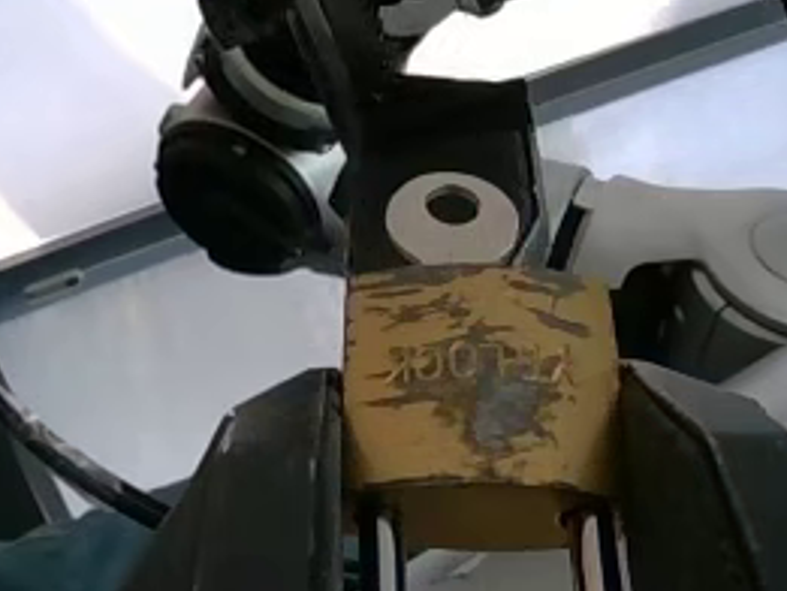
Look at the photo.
Q: How wide is the small boxy gold-coloured brass padlock at (483,372) where the fingers would close on it?
A: 2.2 centimetres
Q: Depth to the small boxy gold-coloured brass padlock at (483,372), please.
A: 9.6 centimetres
